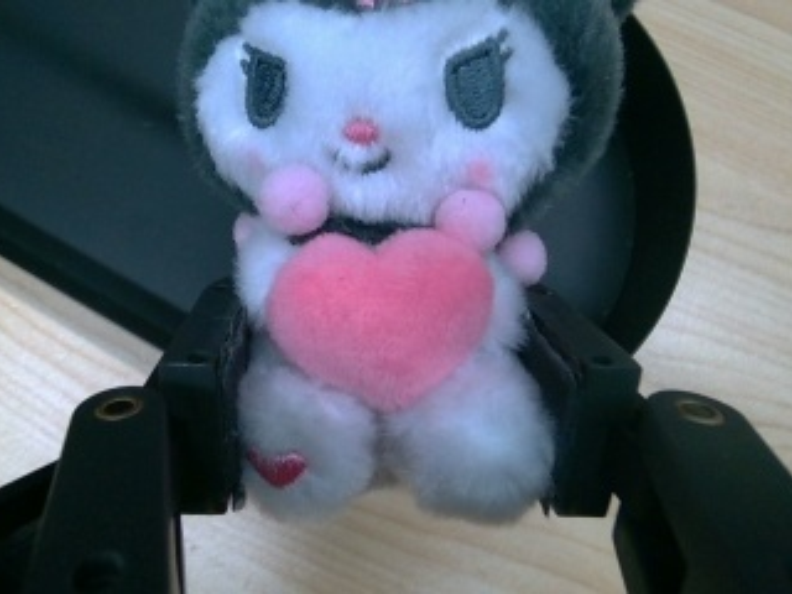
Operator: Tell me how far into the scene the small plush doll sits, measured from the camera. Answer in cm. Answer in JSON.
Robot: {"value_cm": 7}
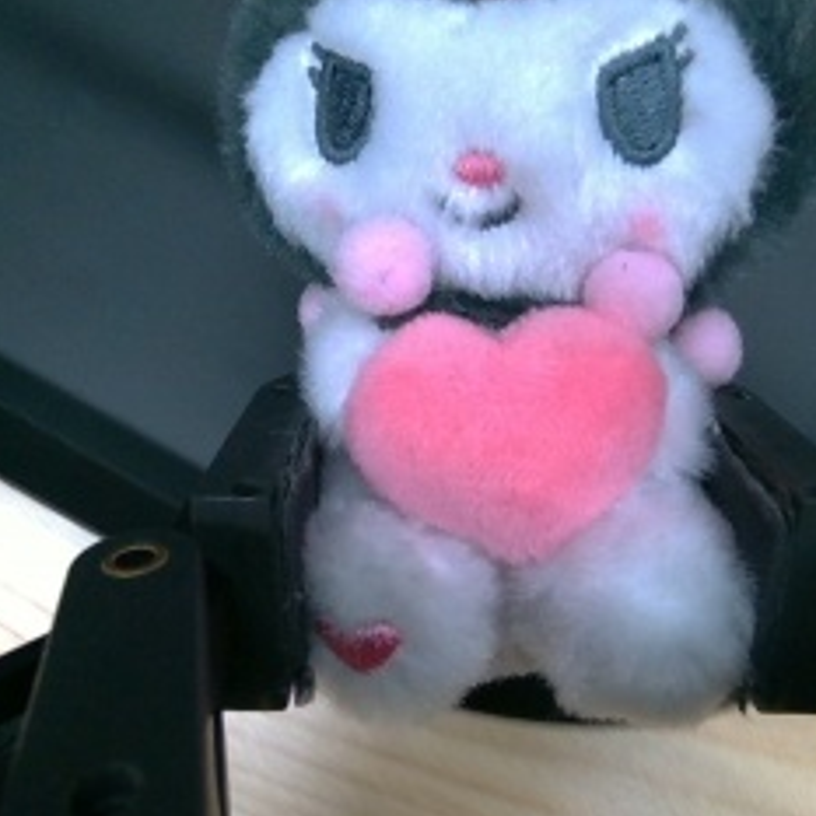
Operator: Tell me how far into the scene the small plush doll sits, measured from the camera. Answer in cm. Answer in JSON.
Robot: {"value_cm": 7}
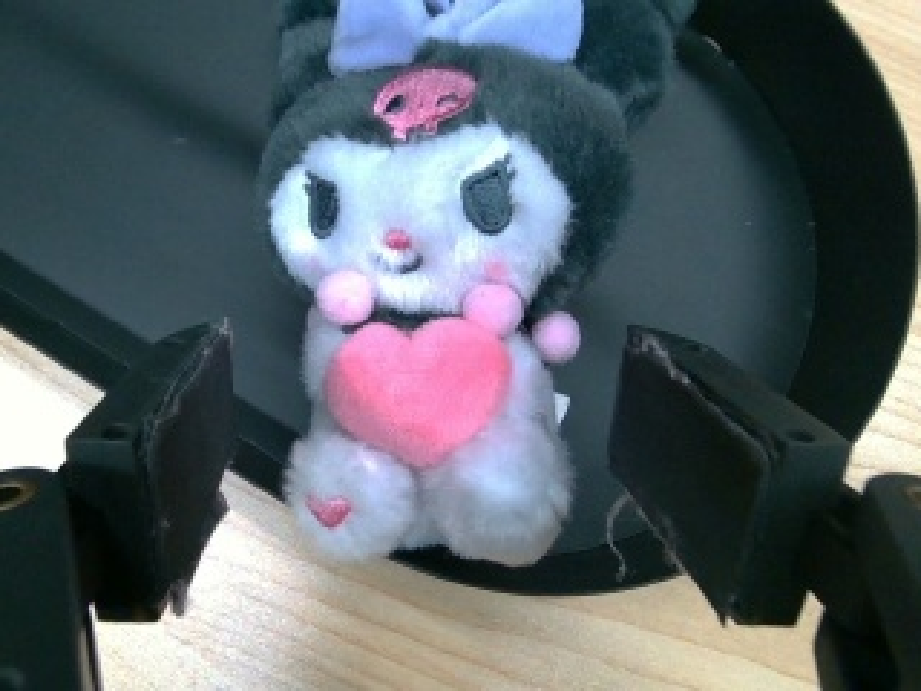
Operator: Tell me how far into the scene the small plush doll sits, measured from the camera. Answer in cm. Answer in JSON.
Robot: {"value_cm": 11}
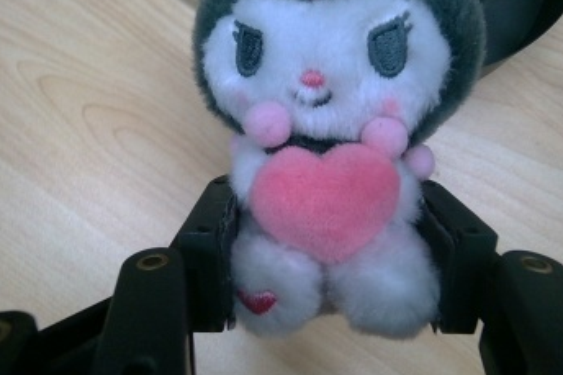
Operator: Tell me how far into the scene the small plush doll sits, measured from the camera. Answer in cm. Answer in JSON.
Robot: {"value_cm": 7}
